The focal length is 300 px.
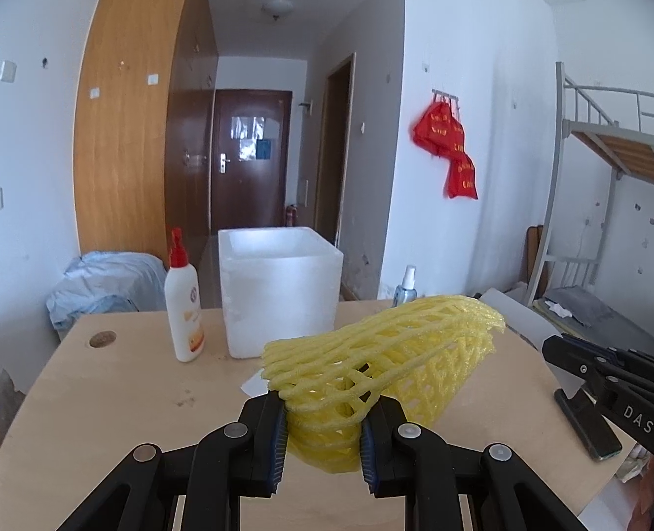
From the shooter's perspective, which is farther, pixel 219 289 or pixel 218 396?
pixel 219 289

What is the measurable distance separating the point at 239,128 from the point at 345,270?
256.1cm

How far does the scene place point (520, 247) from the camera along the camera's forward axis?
2146mm

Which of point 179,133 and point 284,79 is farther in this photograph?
point 284,79

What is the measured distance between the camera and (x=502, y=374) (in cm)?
43.5

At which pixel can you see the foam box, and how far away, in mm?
(279, 287), 416 mm

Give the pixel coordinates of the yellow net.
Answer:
[382, 345]

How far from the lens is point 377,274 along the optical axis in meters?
1.90

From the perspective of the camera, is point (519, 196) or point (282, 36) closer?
point (519, 196)

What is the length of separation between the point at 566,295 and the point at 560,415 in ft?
4.92

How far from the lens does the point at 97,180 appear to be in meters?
1.28

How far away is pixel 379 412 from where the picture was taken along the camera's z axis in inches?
3.26

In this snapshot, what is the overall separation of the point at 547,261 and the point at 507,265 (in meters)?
0.40

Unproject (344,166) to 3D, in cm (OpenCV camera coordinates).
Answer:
(14.4, -80.8, 238.0)

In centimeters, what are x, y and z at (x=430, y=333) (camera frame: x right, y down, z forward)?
(3.8, 2.4, 10.6)

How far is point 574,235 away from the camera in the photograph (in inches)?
70.35

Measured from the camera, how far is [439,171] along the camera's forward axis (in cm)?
171.8

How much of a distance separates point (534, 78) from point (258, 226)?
372.2 cm

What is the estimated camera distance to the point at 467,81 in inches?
61.11
